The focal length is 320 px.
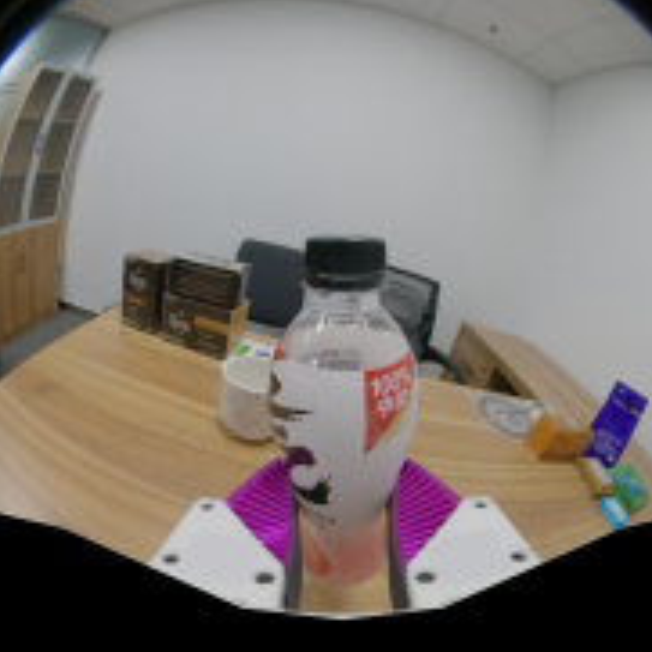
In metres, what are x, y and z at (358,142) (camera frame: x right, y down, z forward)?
(0.164, -1.007, 1.510)

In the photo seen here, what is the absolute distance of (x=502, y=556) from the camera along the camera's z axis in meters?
0.057

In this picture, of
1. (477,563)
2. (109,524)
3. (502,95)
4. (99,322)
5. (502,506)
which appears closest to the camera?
(477,563)

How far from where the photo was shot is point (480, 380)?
3.743 feet

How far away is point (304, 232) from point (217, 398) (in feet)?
4.524

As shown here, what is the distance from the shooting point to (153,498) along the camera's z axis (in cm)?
25.3

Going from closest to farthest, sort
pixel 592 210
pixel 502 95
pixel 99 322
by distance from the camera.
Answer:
pixel 99 322, pixel 592 210, pixel 502 95

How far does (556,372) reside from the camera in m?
1.050

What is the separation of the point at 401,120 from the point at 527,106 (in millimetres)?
944

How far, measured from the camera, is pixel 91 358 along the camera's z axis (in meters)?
0.429

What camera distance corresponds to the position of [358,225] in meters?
1.658

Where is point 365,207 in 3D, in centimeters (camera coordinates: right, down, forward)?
(20.9, -64.9, 162.4)

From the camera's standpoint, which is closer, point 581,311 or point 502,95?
point 581,311

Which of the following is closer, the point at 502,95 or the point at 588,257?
the point at 588,257

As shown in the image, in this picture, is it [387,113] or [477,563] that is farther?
[387,113]

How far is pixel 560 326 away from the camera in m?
1.241

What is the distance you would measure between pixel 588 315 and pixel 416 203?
108.2cm

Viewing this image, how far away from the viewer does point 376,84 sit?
1385mm

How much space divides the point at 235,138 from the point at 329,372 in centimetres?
186.7

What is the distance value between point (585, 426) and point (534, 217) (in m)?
1.603

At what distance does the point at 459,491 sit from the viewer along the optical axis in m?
0.372

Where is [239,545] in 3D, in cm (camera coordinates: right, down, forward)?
(-2.6, 6.3, 7.2)

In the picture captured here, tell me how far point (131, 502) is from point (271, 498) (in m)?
0.254
